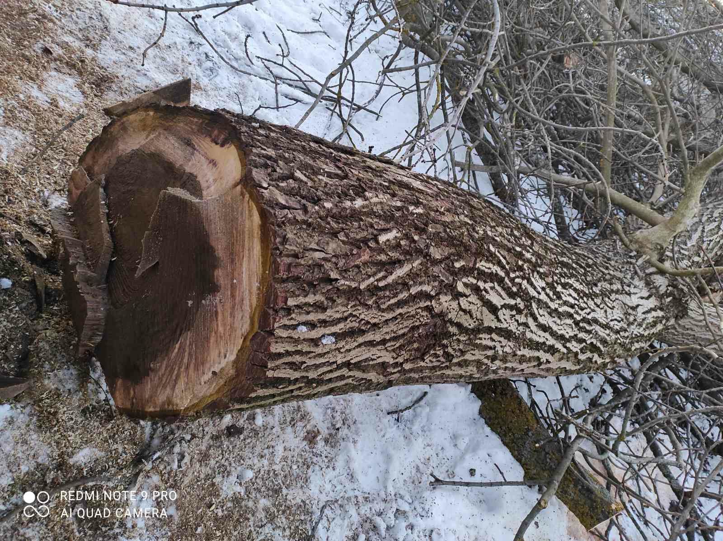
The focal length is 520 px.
What depth would a depth sensor at the camera report for the thin twig @ [486, 484]?
(1) 148 cm
(2) 31 cm
(3) 67 cm
=> 1
how far apart the thin twig @ [486, 484] and the cut log end @ [176, 259]
(1) 165 cm
(2) 74 cm
(3) 50 cm
(4) 110 cm
=> 4
In person, which is bigger, the cut log end or the thin twig @ [486, 484]?
(1) the thin twig
(2) the cut log end
=> 2
Where along the depth axis is the cut log end, counting from the camera?
(1) 572 cm
(2) 160 cm
(3) 84 cm
(4) 302 cm
=> 3
